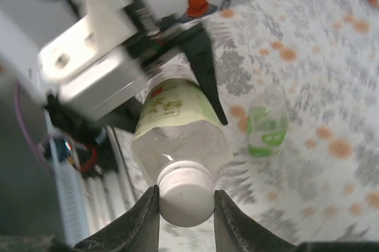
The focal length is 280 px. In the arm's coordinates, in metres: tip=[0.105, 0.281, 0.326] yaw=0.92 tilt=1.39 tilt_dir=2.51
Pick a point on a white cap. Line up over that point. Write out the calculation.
White cap: at (186, 195)
Spot straight below the gripper: (188, 194)
Gap right in the image ≈ 0.000 m
Gap up in the image ≈ -0.005 m
Image right, in the arm's axes = (cos(yaw), sin(yaw)) = (cos(0.92), sin(0.92)) = (0.606, 0.796)
Image up, in the arm's axes = (-sin(yaw), cos(yaw)) = (-0.796, 0.606)
Move = gap right × image right + gap up × image up = 0.000 × (0.606, 0.796) + (-0.005) × (-0.796, 0.606) = (0.004, -0.003) m
Target = tip + move = (0.105, 0.281) + (0.004, -0.003) = (0.109, 0.278) m
Length of the move = √(0.004² + (-0.003)²) = 0.005 m
Lined up to begin with (within 0.02 m)? 0.005 < 0.02, so yes
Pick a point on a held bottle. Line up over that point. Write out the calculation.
Held bottle: at (177, 124)
Spot straight below the gripper: (188, 194)
Gap right in the image ≈ -0.007 m
Gap up in the image ≈ 0.046 m
Image right, in the arm's axes = (cos(yaw), sin(yaw)) = (cos(0.92), sin(0.92)) = (0.606, 0.796)
Image up, in the arm's axes = (-sin(yaw), cos(yaw)) = (-0.796, 0.606)
Move = gap right × image right + gap up × image up = -0.007 × (0.606, 0.796) + 0.046 × (-0.796, 0.606) = (-0.041, 0.022) m
Target = tip + move = (0.105, 0.281) + (-0.041, 0.022) = (0.064, 0.303) m
Length of the move = √((-0.041)² + 0.022²) = 0.047 m
Lined up to begin with (within 0.02 m)? 0.047 ≥ 0.02, so no
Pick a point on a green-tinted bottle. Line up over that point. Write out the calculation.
Green-tinted bottle: at (268, 125)
Spot straight below the gripper: (188, 194)
Gap right in the image ≈ 0.098 m
Gap up in the image ≈ 0.194 m
Image right, in the arm's axes = (cos(yaw), sin(yaw)) = (cos(0.92), sin(0.92)) = (0.606, 0.796)
Image up, in the arm's axes = (-sin(yaw), cos(yaw)) = (-0.796, 0.606)
Move = gap right × image right + gap up × image up = 0.098 × (0.606, 0.796) + 0.194 × (-0.796, 0.606) = (-0.095, 0.196) m
Target = tip + move = (0.105, 0.281) + (-0.095, 0.196) = (0.010, 0.477) m
Length of the move = √((-0.095)² + 0.196²) = 0.218 m
Lined up to begin with (within 0.02 m)? 0.218 ≥ 0.02, so no
